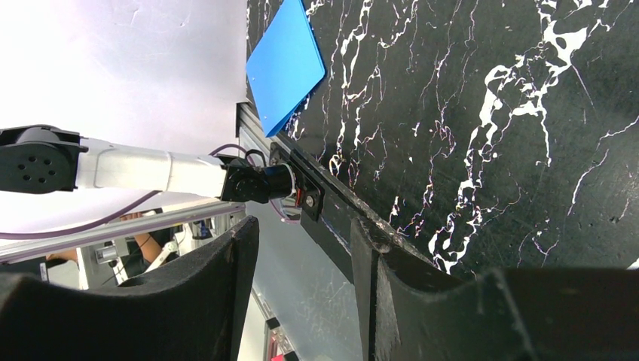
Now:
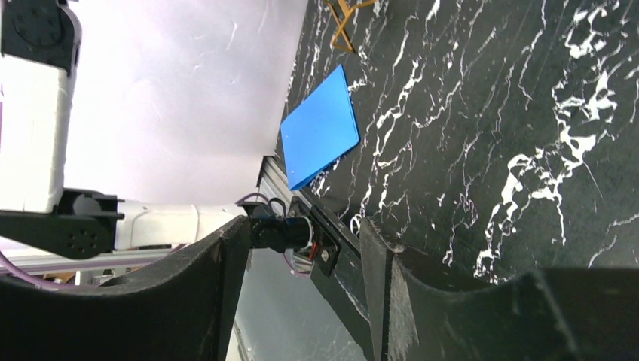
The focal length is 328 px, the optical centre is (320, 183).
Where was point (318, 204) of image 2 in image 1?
[297, 148]
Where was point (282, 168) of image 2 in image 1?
[256, 113]
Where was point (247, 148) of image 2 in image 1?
[217, 97]
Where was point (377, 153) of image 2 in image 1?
[345, 84]
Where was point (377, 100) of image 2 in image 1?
[337, 22]
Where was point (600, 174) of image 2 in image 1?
[591, 76]
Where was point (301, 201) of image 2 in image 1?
[280, 147]
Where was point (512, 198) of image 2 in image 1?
[491, 119]
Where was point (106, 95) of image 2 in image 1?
[42, 61]
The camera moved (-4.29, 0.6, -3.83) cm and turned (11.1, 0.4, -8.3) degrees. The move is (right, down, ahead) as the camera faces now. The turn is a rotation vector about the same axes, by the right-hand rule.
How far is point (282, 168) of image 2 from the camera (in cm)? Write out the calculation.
Match in image 1: (256, 113)
Lens distortion: small
Without the rotation = (256, 113) rotated by (-11.1, -0.4, 8.3) degrees = (261, 169)
Disparity in x = 261 − 282 = -21 px
Pixels from centre = 261 − 320 = -59 px
Depth = (focal length × move right − pixels from centre × move ahead) ÷ disparity = (328 × (-4.29) − (-59) × (-3.83)) ÷ (-21) = (-1407.12 − 225.97) ÷ (-21) = -1633.09 ÷ (-21) = 77.8 cm
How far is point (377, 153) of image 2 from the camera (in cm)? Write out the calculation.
Match in image 1: (345, 84)
Lens distortion: small
Without the rotation = (345, 84) rotated by (-11.1, -0.4, 8.3) degrees = (351, 154)
Disparity in x = 351 − 377 = -26 px
Pixels from centre = 351 − 320 = 31 px
Depth = (focal length × move right − pixels from centre × move ahead) ÷ disparity = (328 × (-4.29) − 31 × (-3.83)) ÷ (-26) = (-1407.12 − (-118.73)) ÷ (-26) = -1288.39 ÷ (-26) = 49.6 cm
